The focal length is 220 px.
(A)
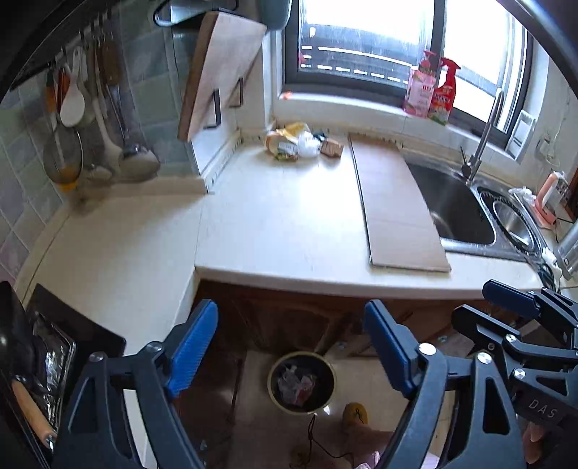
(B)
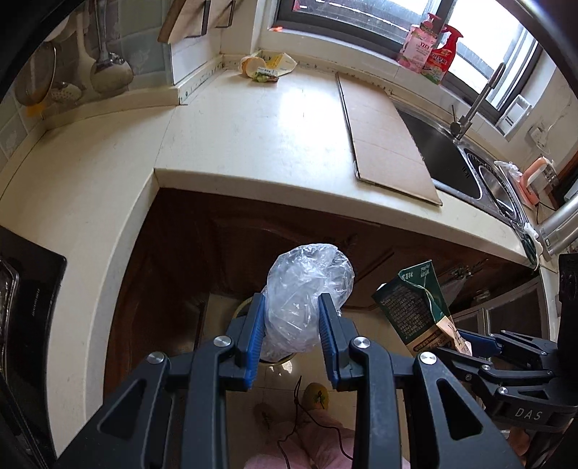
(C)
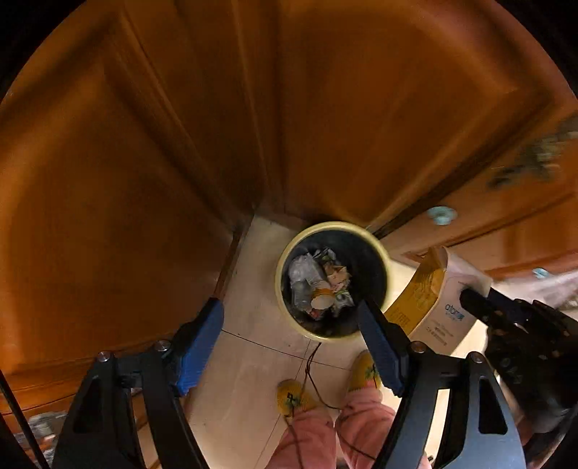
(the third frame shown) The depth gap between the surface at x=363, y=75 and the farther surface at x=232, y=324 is 0.479 m.
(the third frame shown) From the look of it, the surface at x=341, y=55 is 0.134 m from the camera.
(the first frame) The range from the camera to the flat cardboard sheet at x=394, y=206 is 0.440 m.
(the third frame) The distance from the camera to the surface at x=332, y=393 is 0.584 m.
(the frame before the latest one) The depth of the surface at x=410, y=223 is 0.335 m.
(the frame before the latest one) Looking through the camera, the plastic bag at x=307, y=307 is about 0.123 m away.
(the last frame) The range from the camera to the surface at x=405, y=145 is 0.210 m.
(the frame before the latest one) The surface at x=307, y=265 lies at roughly 0.137 m from the camera.
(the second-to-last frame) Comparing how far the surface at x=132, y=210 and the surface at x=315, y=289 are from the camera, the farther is the surface at x=132, y=210.
